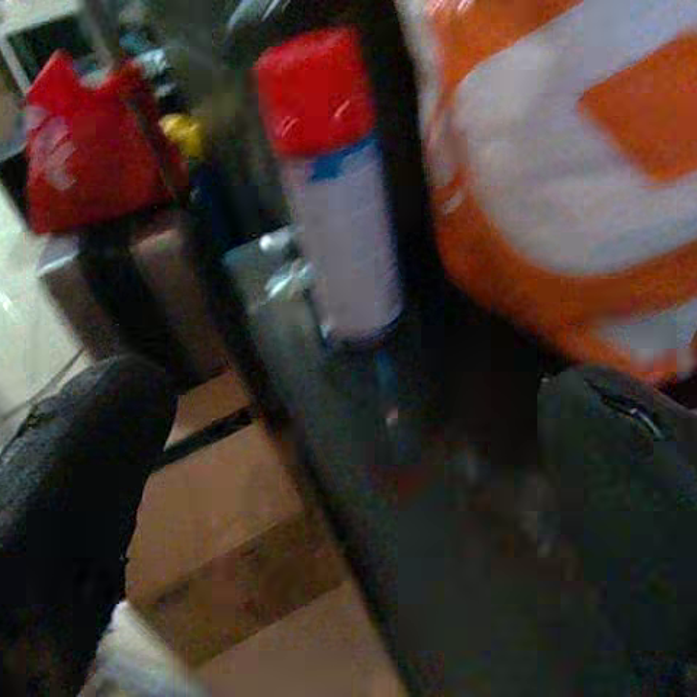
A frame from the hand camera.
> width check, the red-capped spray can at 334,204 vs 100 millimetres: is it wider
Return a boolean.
false
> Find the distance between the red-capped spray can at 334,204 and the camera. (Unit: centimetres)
38.7
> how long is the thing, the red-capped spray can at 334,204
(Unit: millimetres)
211
